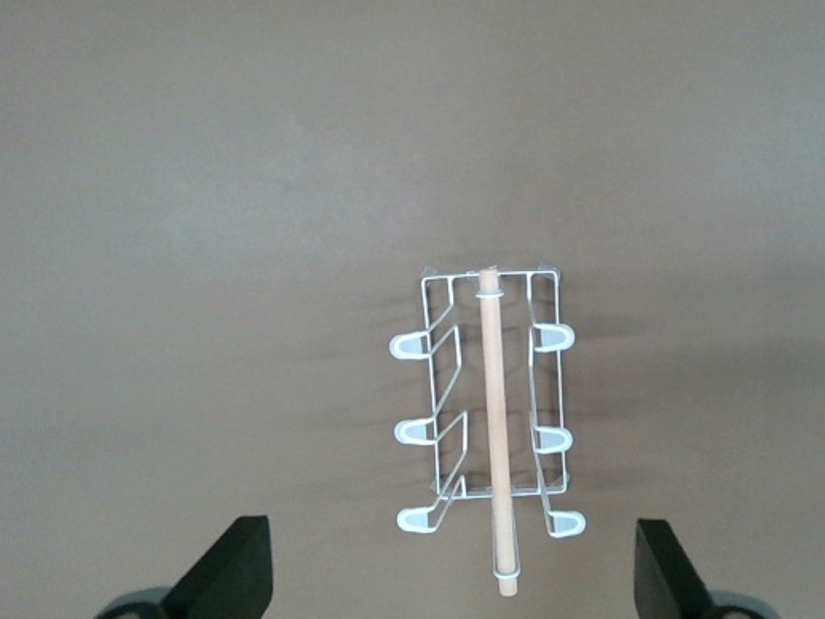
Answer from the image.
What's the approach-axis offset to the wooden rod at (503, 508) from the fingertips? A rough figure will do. The approach-axis offset between the TCP and the wooden rod at (503, 508) is 29 cm.
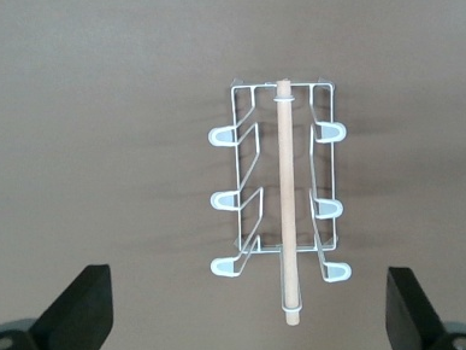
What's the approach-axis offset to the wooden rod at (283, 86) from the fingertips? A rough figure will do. The approach-axis offset between the TCP and the wooden rod at (283, 86) is 29 cm.
